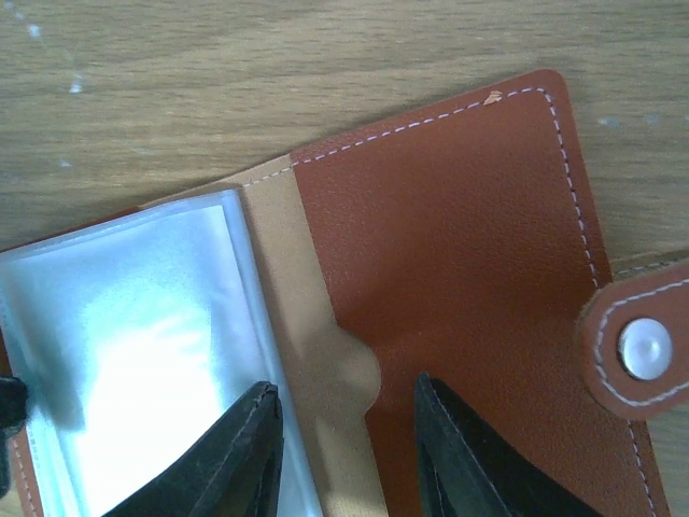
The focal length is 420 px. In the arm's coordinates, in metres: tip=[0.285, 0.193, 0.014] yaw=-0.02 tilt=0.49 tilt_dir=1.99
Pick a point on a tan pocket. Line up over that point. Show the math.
Tan pocket: at (323, 355)
Spot straight below the gripper: (354, 395)
Offset right in the picture ~ -0.008 m
Offset up in the picture ~ 0.009 m
Picture right, in the arm's axes = (cos(yaw), sin(yaw)) = (cos(-0.02), sin(-0.02)) = (1.000, -0.020)
Picture up, in the arm's axes = (-sin(yaw), cos(yaw)) = (0.020, 1.000)
Move = offset right * picture right + offset up * picture up = -0.008 * (1.000, -0.020) + 0.009 * (0.020, 1.000) = (-0.008, 0.009) m
New position = tip + move = (0.285, 0.193) + (-0.008, 0.009) = (0.277, 0.202) m
Length of the move = sqrt((-0.008)**2 + 0.009**2) = 0.012 m
Already lined up (within 0.02 m)? 0.012 < 0.02, so yes
